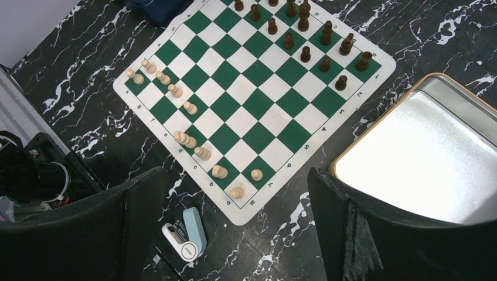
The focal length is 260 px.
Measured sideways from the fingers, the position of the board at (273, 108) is 5 centimeters to the right.
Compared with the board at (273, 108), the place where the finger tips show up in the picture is lower.
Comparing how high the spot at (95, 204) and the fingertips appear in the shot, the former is lower.
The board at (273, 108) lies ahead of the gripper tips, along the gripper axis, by 20 centimeters.
